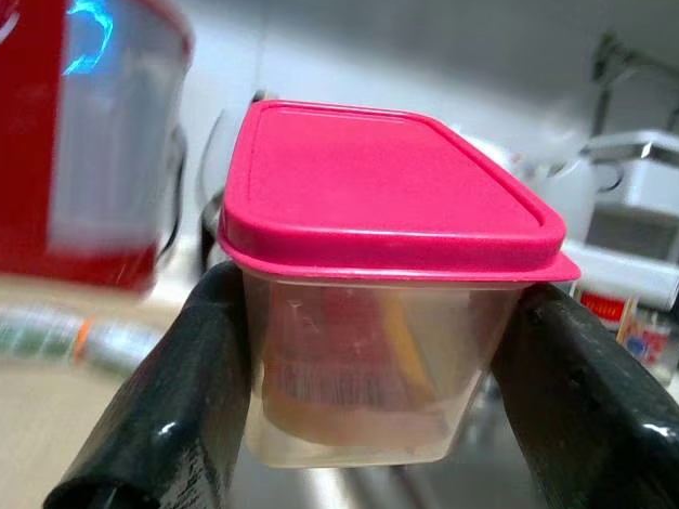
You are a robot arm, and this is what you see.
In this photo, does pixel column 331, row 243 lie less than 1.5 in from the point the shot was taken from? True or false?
false
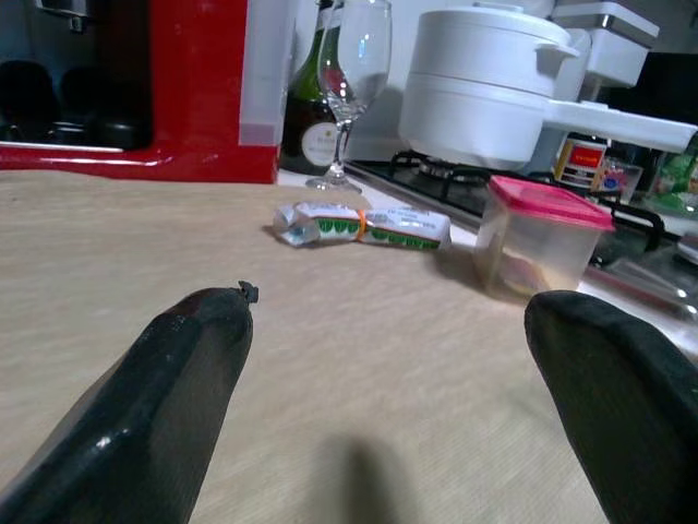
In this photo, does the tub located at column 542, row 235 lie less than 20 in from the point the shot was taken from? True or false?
true
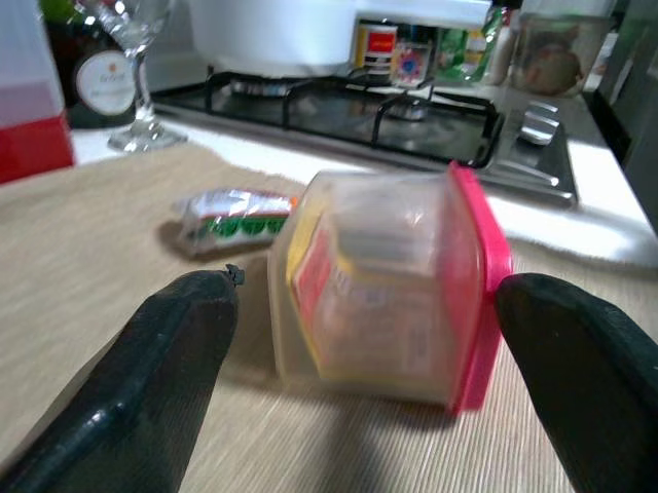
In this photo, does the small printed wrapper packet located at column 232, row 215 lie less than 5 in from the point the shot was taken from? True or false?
false
